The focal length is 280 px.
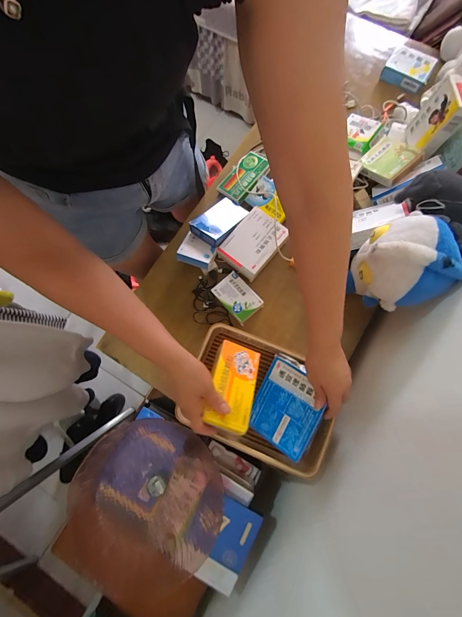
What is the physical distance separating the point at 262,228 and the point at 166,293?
0.261m

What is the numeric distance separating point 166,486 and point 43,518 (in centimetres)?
88.9

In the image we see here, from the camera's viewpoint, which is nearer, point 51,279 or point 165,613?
point 51,279

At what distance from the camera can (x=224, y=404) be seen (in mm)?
419

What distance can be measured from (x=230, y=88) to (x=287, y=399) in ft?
4.434

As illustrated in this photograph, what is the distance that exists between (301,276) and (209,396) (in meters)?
0.218

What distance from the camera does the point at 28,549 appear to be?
97.4cm

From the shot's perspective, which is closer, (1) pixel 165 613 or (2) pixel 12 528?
(1) pixel 165 613

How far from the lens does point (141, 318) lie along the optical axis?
1.252 ft

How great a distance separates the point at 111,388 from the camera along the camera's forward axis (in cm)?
107.8

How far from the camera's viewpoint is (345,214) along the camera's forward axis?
31.4cm

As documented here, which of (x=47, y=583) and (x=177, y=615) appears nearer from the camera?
(x=177, y=615)

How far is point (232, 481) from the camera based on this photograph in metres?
0.541

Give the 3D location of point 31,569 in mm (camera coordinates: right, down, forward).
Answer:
(-681, 890, 941)

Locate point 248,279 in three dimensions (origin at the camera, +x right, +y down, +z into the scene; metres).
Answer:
(0.040, -0.064, 0.623)

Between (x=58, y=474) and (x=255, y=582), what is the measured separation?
877 mm

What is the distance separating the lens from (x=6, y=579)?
2.902 ft

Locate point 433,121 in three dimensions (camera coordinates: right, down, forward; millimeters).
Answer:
(411, -380, 560)

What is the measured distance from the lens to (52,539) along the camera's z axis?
1012 mm

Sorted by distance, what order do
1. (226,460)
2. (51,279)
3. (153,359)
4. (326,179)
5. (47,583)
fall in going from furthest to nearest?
(47,583) > (226,460) > (153,359) > (51,279) > (326,179)

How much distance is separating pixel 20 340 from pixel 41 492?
909 mm

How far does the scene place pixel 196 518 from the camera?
500 mm

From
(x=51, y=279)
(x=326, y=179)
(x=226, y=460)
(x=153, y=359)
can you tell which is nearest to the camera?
(x=326, y=179)
